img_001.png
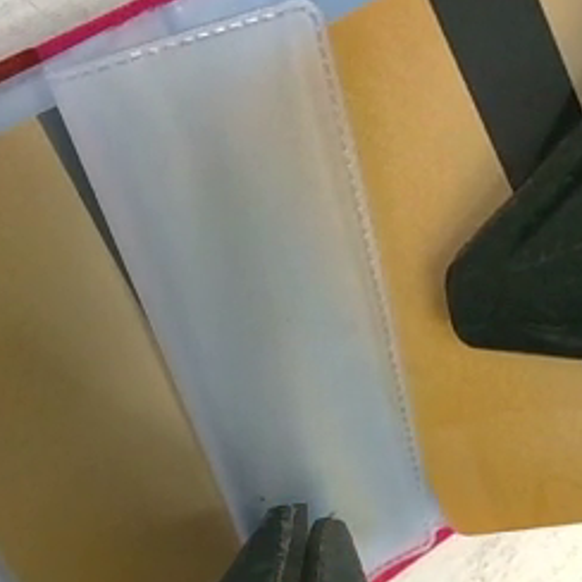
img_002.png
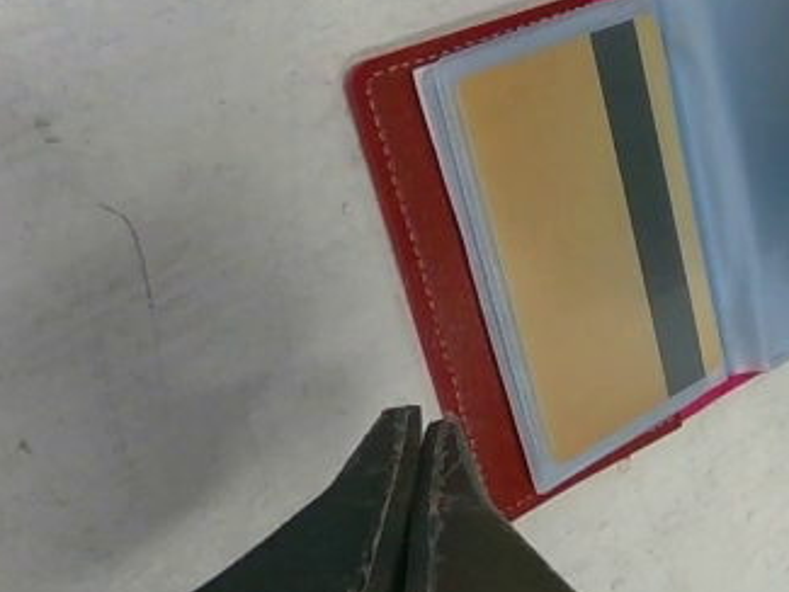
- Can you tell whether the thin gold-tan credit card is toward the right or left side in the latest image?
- Right.
